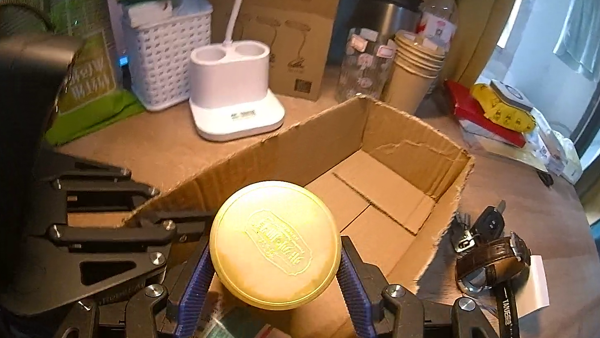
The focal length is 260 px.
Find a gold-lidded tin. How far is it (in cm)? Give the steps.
Pixel: (276, 242)
Opposite edges: (210, 245), (341, 245)
Size in pixels = 341 - 210 = 131 px
Actual size ≈ 5.3 cm
Distance = focal length × actual size / size in pixels = 260 × 5.3 / 131 = 10.5 cm
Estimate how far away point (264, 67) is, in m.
0.273
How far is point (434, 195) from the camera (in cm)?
21.8
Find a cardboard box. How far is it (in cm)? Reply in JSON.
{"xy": [290, 7], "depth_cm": 24.4}
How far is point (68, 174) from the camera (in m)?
0.114
